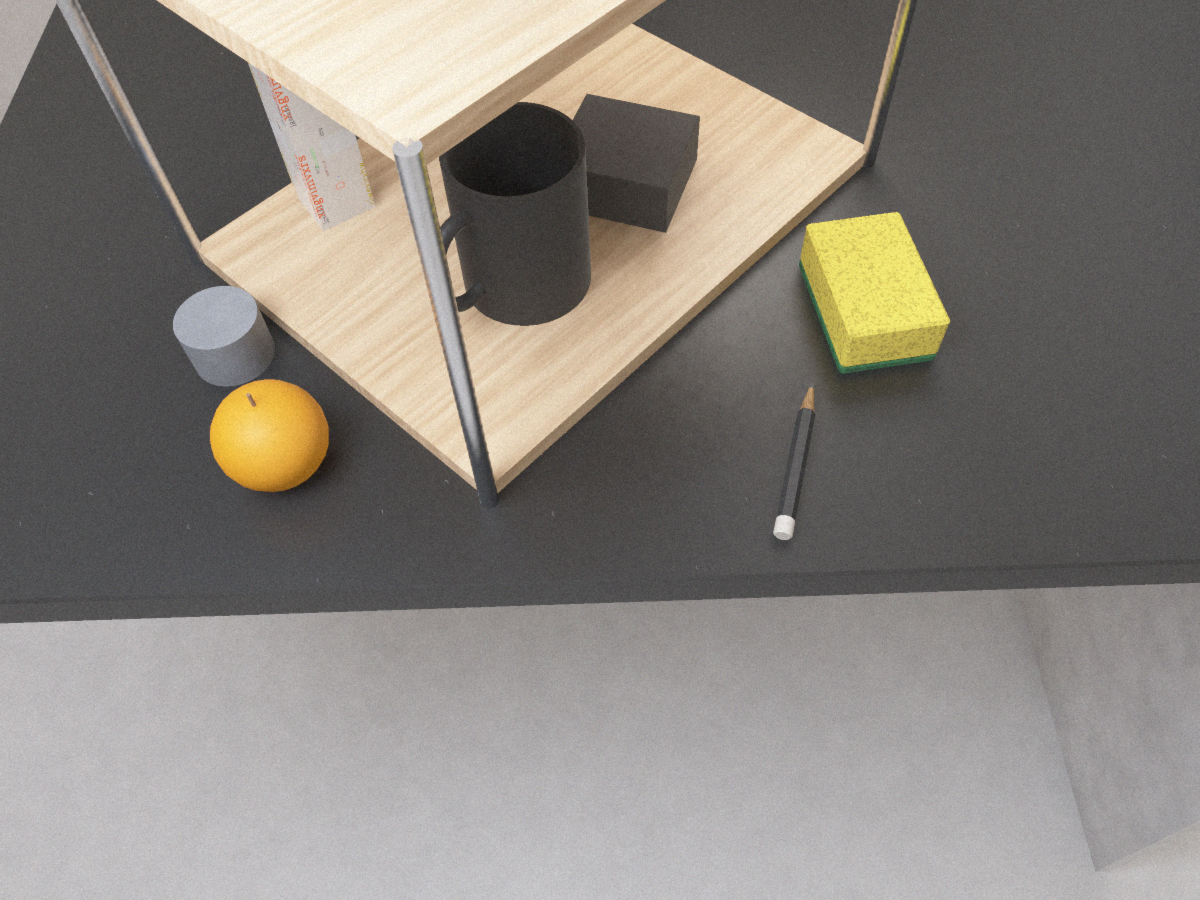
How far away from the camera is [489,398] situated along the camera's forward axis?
2.026 feet

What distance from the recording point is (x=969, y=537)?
57.1 cm

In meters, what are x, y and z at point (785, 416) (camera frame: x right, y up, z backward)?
(0.116, 0.021, -0.620)

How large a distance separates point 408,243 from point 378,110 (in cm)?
31.1

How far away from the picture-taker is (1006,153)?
747mm

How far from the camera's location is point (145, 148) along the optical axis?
0.62 meters

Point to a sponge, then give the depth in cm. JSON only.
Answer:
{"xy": [872, 293], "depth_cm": 62.3}

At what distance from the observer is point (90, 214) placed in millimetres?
735

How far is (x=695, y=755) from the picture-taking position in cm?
139.4

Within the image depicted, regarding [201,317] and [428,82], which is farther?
[201,317]

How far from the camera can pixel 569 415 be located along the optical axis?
1.998 feet

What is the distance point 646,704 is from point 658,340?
90.5cm

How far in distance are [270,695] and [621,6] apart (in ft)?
4.17

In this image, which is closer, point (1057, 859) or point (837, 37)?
point (837, 37)

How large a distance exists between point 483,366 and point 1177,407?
433 mm

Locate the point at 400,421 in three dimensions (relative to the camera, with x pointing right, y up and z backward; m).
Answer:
(-0.124, 0.018, -0.616)

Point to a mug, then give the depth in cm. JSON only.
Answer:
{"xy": [523, 234], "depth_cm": 58.1}

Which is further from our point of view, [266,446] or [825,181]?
[825,181]

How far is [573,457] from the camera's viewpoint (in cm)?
60.8
